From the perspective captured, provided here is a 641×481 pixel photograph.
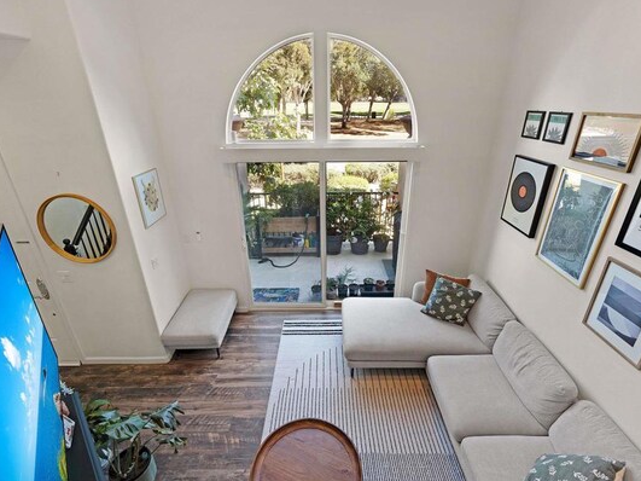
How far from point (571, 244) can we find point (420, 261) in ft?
5.84

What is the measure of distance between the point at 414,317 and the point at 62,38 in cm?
365

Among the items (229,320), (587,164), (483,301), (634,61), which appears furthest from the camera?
(229,320)

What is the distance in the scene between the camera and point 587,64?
2226 millimetres

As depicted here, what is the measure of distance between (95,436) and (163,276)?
166cm

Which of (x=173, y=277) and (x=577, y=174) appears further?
(x=173, y=277)

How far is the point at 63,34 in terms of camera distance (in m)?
2.21

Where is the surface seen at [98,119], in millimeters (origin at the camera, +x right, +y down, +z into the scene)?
(-1641, -899, 2430)

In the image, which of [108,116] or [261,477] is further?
[108,116]

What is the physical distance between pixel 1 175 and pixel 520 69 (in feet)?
14.5

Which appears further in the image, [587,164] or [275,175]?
[275,175]

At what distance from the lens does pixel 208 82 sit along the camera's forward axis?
126 inches

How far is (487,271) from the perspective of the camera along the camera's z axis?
11.8 ft

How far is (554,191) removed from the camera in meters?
2.56

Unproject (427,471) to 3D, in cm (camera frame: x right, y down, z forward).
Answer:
(78, 168, 240)

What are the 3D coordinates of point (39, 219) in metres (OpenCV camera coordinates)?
(-2.33, -0.18, 2.74)

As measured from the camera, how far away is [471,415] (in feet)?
7.86

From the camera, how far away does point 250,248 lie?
4100mm

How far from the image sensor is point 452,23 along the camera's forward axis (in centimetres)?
297

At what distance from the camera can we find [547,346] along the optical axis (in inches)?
103

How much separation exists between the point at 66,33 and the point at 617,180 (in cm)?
369

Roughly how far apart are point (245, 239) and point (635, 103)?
352 centimetres

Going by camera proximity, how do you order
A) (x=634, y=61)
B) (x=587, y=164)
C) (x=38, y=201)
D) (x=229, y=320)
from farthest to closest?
(x=229, y=320), (x=38, y=201), (x=587, y=164), (x=634, y=61)
